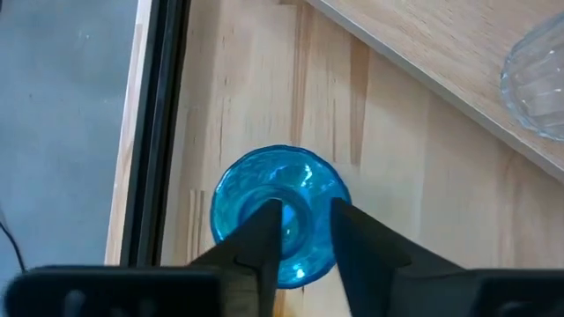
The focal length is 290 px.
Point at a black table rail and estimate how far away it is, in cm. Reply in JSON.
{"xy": [158, 132], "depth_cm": 19.5}
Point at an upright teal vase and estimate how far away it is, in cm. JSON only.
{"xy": [305, 195], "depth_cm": 10.8}
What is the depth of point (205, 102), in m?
0.21
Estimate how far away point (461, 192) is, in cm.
18.8
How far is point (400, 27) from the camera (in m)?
0.15
